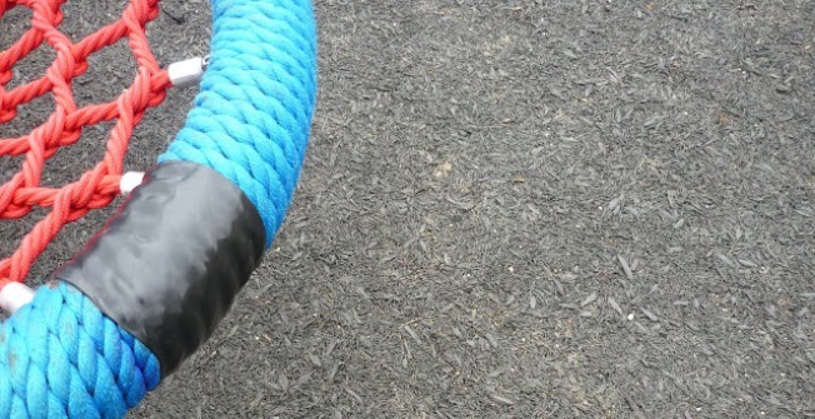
Quick check: how far is the point at column 291, row 115 from the black rubber wrap at pixel column 171, row 259 in centimeters? Number only.
15.1
Which of the point at column 293, row 33 and the point at column 100, row 354 is at the front, depth-wise?
point at column 100, row 354
camera to the black rubber wrap at pixel column 171, row 259 distance pls
I need it in centimeters. Number only.
84.9
Length of the straight line joining the point at column 100, row 354 and the point at column 293, row 33 in centimeters? Number only.
30.0
How far does the point at column 186, row 214 lie from the point of view of this shot in centimeters? Number only.
86.5
